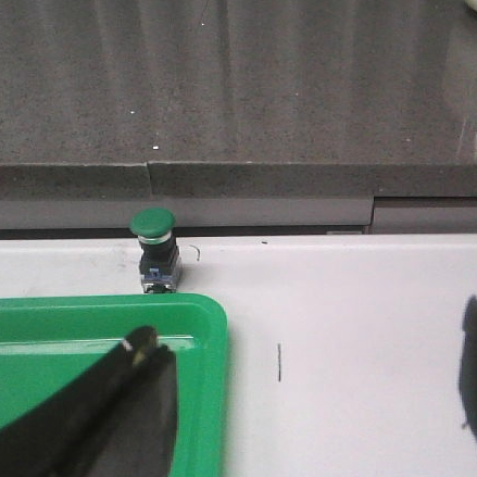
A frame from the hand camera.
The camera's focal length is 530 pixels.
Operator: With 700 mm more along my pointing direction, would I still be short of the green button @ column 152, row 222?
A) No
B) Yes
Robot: A)
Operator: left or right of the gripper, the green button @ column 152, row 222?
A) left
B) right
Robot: A)
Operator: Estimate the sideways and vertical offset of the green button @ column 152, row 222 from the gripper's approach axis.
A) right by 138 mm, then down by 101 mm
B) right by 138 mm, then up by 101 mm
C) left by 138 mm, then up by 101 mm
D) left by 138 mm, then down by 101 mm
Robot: D)
